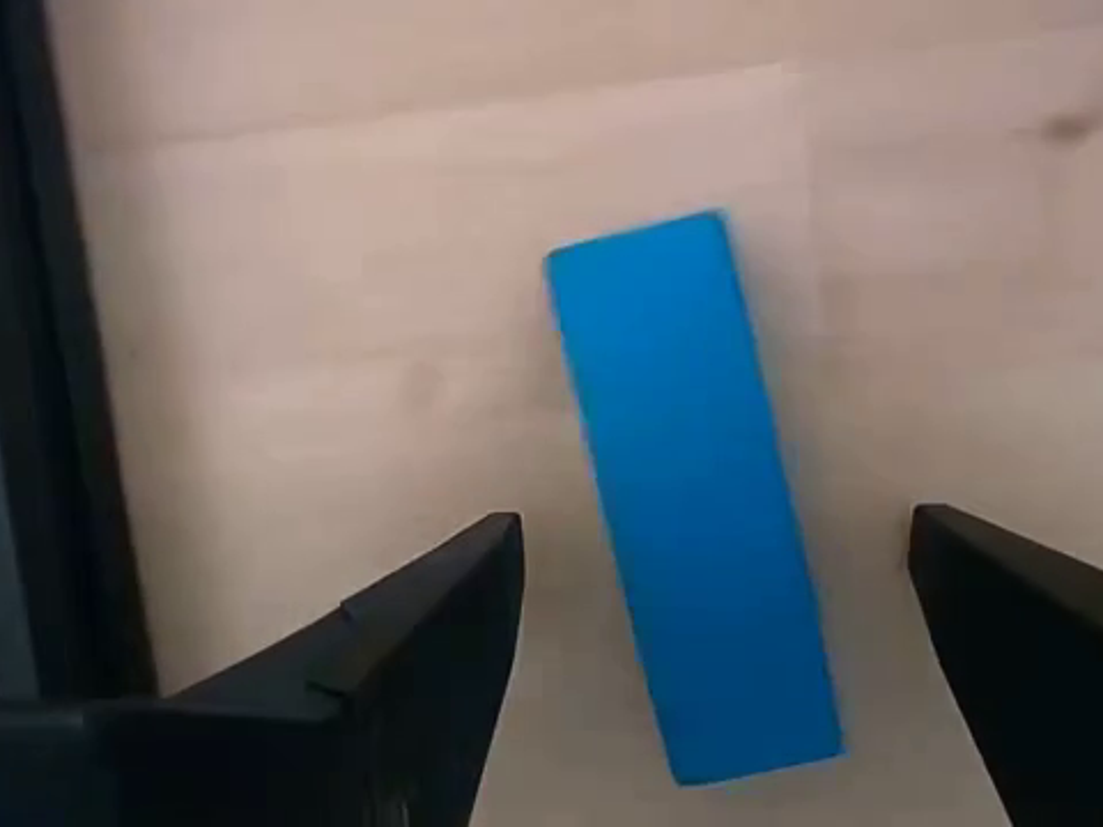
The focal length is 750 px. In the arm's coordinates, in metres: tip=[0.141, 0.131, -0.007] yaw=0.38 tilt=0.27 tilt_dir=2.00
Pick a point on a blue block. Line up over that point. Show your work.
Blue block: at (692, 492)
Spot straight below the gripper: (709, 550)
Offset right in the image ≈ -0.003 m
Offset up in the image ≈ 0.011 m
Image right, in the arm's axes = (cos(yaw), sin(yaw)) = (cos(0.38), sin(0.38)) = (0.929, 0.371)
Image up, in the arm's axes = (-sin(yaw), cos(yaw)) = (-0.371, 0.929)
Move = offset right × image right + offset up × image up = -0.003 × (0.929, 0.371) + 0.011 × (-0.371, 0.929) = (-0.007, 0.009) m
Goal = tip + move = (0.141, 0.131) + (-0.007, 0.009) = (0.134, 0.140) m
Length of the move = √((-0.007)² + 0.009²) = 0.011 m
Lined up before moving (within 0.02 m)? 0.011 < 0.02, so yes
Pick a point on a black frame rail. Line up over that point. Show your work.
Black frame rail: at (3, 345)
Spot straight below the gripper: (709, 550)
Offset right in the image ≈ -0.097 m
Offset up in the image ≈ 0.030 m
Image right, in the arm's axes = (cos(yaw), sin(yaw)) = (cos(0.38), sin(0.38)) = (0.929, 0.371)
Image up, in the arm's axes = (-sin(yaw), cos(yaw)) = (-0.371, 0.929)
Move = offset right × image right + offset up × image up = -0.097 × (0.929, 0.371) + 0.030 × (-0.371, 0.929) = (-0.101, -0.008) m
Goal = tip + move = (0.141, 0.131) + (-0.101, -0.008) = (0.040, 0.123) m
Length of the move = √((-0.101)² + (-0.008)²) = 0.101 m
Lined up before moving (within 0.02 m)? 0.101 ≥ 0.02, so no
